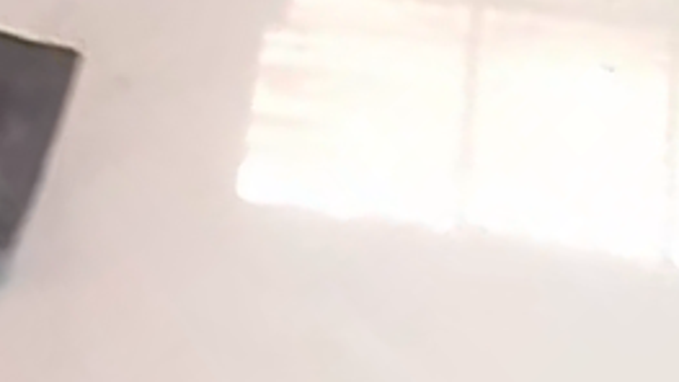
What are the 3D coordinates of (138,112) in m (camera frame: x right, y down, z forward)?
(-0.090, -0.035, 0.645)

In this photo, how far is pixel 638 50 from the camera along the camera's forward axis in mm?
2356

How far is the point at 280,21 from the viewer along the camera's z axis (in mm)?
2688

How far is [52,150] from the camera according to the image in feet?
2.011

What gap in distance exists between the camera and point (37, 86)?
0.634 meters

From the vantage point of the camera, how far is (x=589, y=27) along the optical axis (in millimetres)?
2423

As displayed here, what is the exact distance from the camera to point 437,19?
2.503m

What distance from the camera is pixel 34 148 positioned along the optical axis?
0.604 m

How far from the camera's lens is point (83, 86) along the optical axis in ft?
2.115

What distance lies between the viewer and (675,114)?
2298 millimetres

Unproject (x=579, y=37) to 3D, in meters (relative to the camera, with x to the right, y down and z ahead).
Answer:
(0.385, -0.249, 2.379)

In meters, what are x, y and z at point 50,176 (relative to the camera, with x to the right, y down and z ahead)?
(-0.123, -0.006, 0.608)
